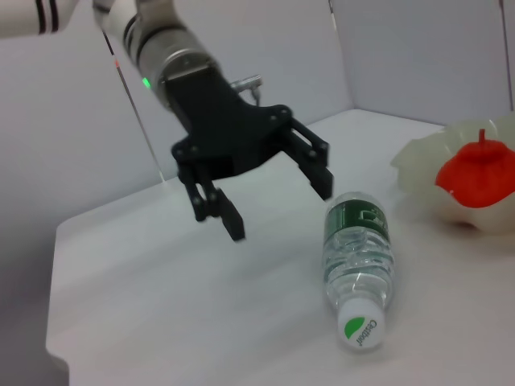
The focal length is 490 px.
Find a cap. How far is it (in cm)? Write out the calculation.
Position in the image: (360, 315)
Edges: (361, 297), (361, 349)
Size in pixels = 349 - 297 = 52 px
Real size: about 3.6 cm
Distance from the camera = focal length * real size / size in pixels = 490 * 3.6 / 52 = 33.9 cm
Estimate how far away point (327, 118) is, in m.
0.986
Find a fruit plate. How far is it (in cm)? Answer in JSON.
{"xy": [419, 162], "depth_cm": 55.0}
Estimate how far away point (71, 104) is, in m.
0.829
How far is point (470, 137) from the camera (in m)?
0.577
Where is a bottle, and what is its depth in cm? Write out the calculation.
Position in the image: (358, 256)
Edges: (323, 271), (393, 271)
Size in pixels = 393 - 323 = 70 px
Real size: about 5.6 cm
Distance from the camera = focal length * real size / size in pixels = 490 * 5.6 / 70 = 39.2 cm
